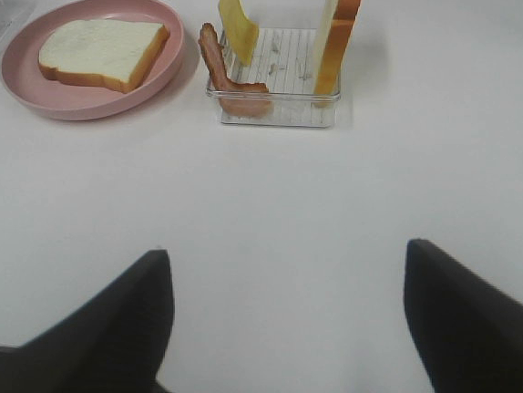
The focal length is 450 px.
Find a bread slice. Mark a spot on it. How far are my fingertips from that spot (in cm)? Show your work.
Where the fingertips would meet: at (282, 276), depth ≈ 12.0 cm
Bread slice: at (106, 53), depth ≈ 51.8 cm
Ahead = object depth - fingertip depth = 51.8 - 12.0 = 39.8 cm
Right of the fingertips ≈ -19.9 cm
Down from the fingertips ≈ -14.9 cm
Straight-line distance = sqrt(ahead^2 + right^2 + down^2) = sqrt(39.8^2 + (-19.9)^2 + (-14.9)^2) = 46.9 cm
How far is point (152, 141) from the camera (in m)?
0.468
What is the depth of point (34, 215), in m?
0.415
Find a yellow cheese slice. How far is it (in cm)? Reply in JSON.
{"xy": [241, 32], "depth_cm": 54.2}
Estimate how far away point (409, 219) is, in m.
0.401
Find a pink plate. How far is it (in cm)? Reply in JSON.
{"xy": [56, 100], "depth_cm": 50.1}
